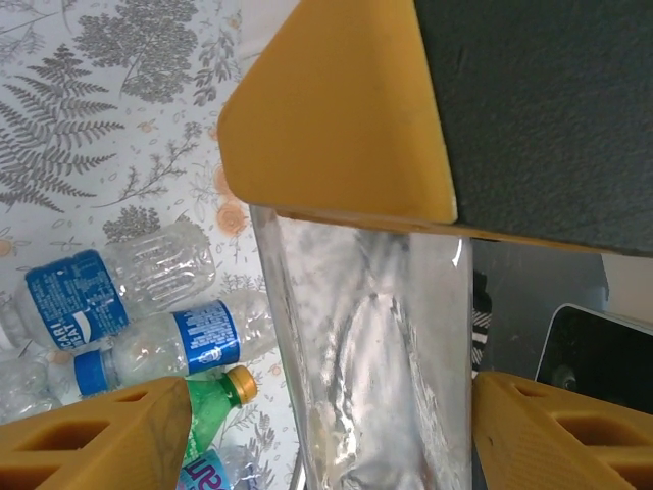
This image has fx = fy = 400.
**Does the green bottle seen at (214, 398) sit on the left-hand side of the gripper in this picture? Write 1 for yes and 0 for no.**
1

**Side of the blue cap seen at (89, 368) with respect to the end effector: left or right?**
left

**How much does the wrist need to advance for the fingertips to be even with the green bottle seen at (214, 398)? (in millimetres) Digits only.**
157

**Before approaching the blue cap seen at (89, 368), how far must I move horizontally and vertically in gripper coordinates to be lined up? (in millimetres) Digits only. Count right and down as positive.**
(-169, 128)

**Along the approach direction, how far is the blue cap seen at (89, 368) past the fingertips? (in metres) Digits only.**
0.146

